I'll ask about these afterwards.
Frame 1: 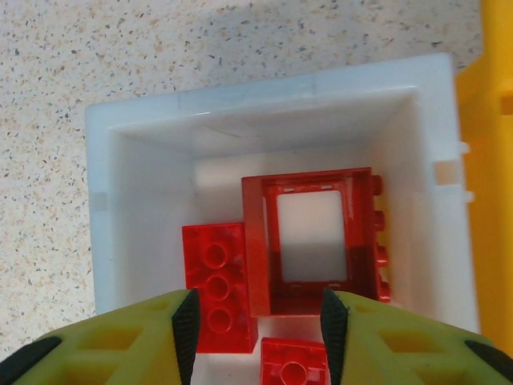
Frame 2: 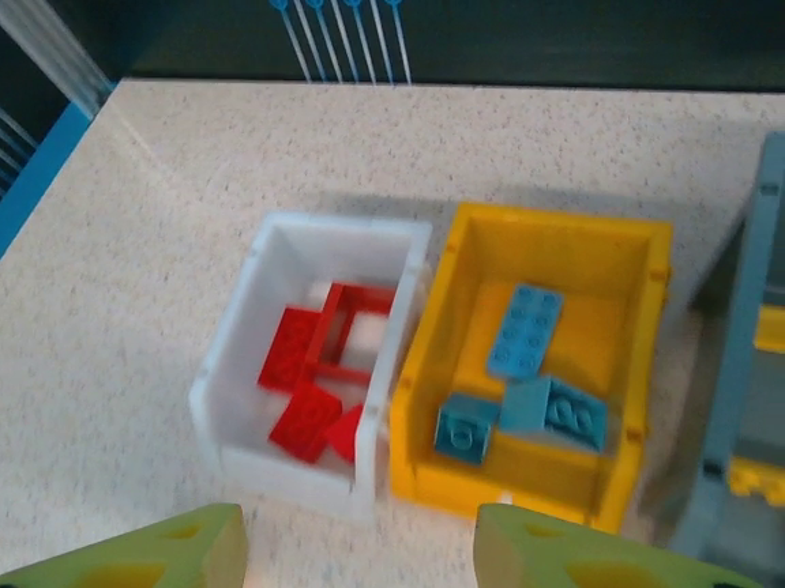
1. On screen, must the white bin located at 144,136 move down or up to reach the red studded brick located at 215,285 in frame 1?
Down.
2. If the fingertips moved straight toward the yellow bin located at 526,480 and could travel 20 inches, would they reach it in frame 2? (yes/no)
Yes.
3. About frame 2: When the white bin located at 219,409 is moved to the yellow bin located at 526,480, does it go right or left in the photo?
Right.
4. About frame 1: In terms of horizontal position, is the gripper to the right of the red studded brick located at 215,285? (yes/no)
Yes.
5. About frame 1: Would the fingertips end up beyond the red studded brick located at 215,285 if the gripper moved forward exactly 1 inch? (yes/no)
No.
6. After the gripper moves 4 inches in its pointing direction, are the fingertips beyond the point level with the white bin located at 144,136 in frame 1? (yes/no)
Yes.
